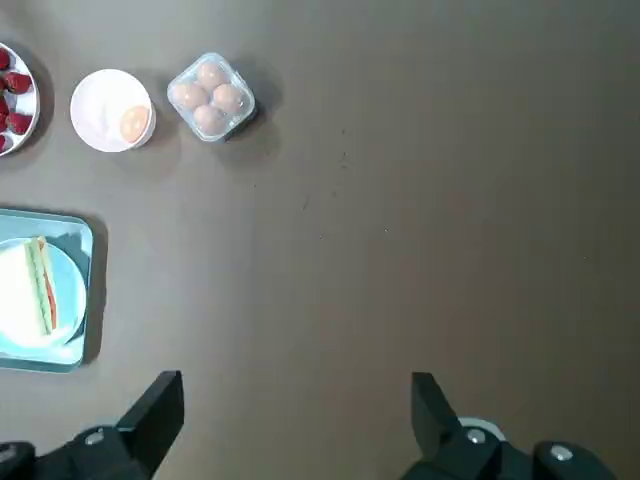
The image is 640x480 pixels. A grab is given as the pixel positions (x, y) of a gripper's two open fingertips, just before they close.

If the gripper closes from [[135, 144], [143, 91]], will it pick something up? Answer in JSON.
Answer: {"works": false, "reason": "too_narrow"}

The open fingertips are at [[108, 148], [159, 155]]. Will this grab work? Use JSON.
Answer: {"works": false, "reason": "finger_hits_object"}

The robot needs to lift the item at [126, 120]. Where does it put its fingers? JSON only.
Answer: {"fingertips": [[114, 112], [160, 136]]}

